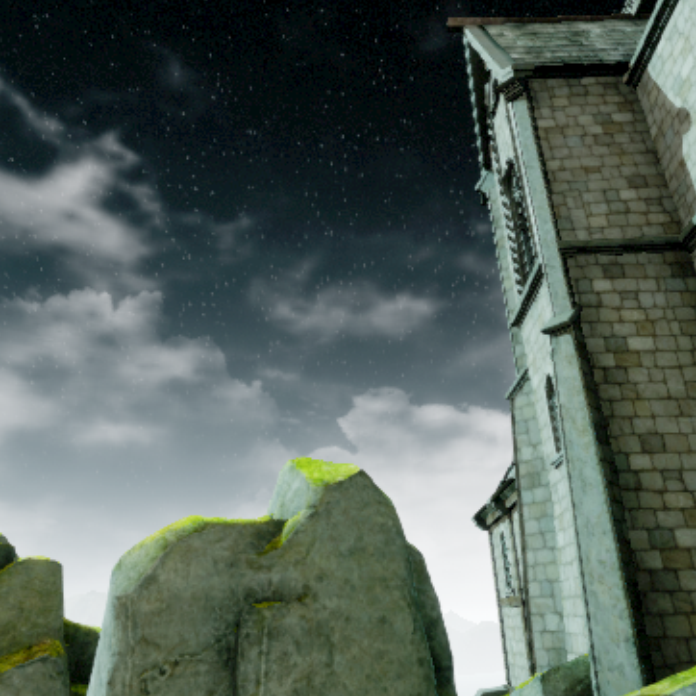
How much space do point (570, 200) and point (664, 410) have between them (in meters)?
5.31

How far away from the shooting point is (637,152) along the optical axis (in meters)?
14.8

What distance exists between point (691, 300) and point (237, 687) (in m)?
11.6

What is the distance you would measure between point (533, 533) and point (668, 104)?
1090 centimetres

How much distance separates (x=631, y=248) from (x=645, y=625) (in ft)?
25.4

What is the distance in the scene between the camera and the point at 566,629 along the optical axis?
1407cm

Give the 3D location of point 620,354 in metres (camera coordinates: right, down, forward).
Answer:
(5.74, 0.09, 12.73)

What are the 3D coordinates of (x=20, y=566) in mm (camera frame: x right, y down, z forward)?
(-5311, 3497, 10533)

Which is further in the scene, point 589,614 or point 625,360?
point 625,360

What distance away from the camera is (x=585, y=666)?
1058cm

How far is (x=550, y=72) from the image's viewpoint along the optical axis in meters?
15.5

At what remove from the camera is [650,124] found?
1501 cm

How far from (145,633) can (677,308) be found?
11.8 meters

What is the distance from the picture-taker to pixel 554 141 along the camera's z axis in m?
15.1

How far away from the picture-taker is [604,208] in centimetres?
1417

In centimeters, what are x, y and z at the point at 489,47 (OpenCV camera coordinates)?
(429, -912, 1778)

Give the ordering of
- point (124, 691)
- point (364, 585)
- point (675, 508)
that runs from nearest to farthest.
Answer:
1. point (124, 691)
2. point (364, 585)
3. point (675, 508)

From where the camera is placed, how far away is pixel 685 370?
12537mm

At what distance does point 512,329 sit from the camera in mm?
17356

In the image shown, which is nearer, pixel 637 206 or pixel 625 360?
pixel 625 360

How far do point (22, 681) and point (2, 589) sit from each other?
1.57m

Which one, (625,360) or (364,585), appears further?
(625,360)

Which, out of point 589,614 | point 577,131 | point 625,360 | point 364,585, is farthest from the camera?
point 577,131
